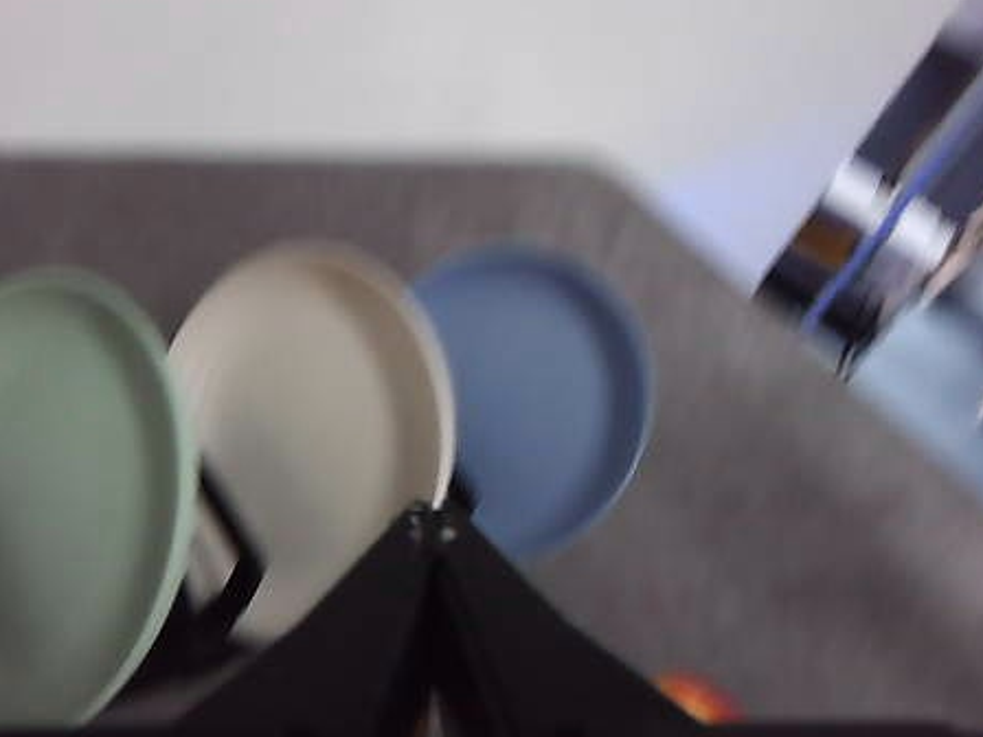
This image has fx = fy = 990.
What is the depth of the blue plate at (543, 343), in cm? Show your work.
Actual size ≈ 18.5 cm
Edges: (511, 243), (582, 528)
Size in the image = √((582 - 511)² + (528 - 243)²) = 294 px
Depth = focal length · actual size / size in the image = 990 · 18.5 / 294 = 62.3 cm
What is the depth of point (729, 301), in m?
1.027
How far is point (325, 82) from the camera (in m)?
0.898
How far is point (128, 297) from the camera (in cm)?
69.2
